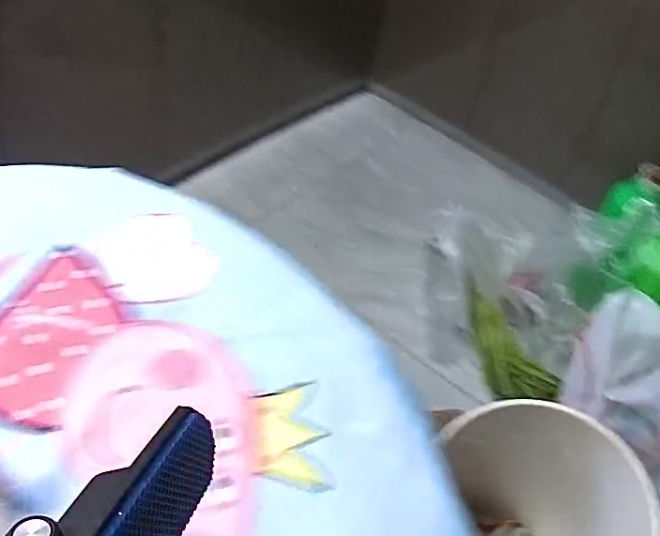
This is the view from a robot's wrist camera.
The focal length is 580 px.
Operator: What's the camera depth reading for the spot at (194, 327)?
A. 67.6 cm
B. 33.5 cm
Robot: B. 33.5 cm
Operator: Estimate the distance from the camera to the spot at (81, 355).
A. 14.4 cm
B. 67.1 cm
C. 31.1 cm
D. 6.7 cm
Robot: C. 31.1 cm
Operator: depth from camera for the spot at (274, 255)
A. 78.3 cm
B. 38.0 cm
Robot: B. 38.0 cm
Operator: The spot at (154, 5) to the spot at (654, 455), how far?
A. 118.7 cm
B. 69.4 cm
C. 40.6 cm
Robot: A. 118.7 cm
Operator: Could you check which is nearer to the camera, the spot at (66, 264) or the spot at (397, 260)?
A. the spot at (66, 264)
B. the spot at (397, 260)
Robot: A. the spot at (66, 264)
